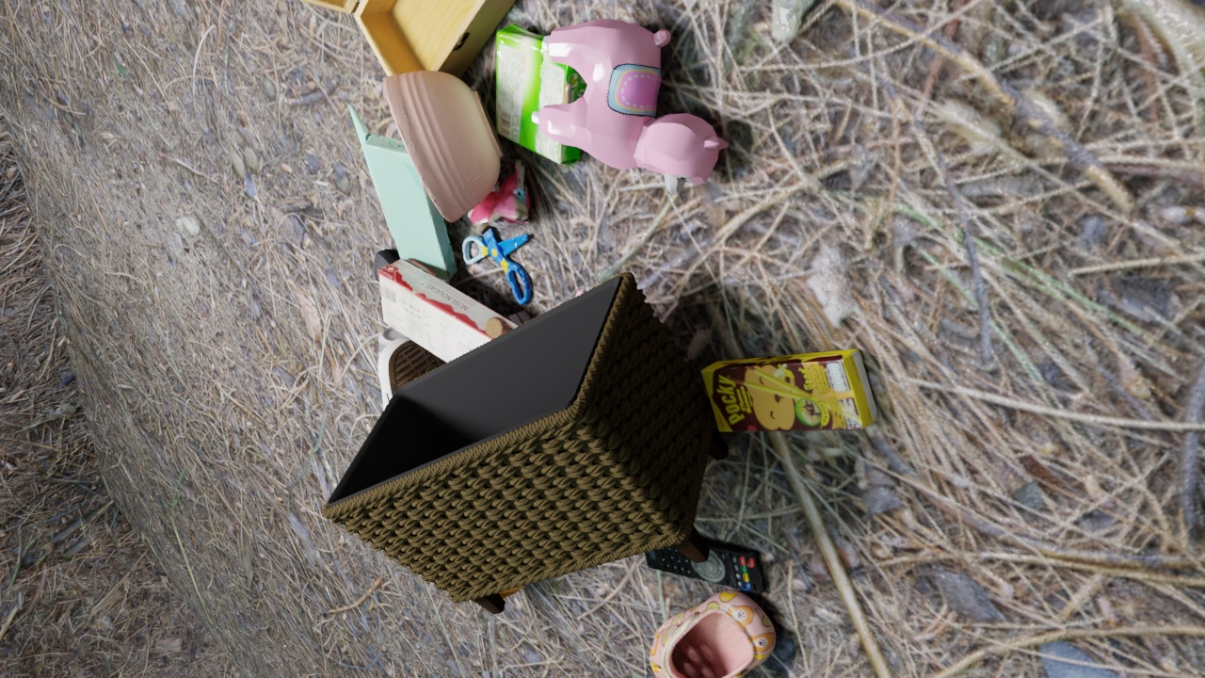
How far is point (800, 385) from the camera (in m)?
0.71
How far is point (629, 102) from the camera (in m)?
0.66
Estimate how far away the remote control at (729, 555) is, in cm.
88.2
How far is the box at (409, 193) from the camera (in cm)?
97.3
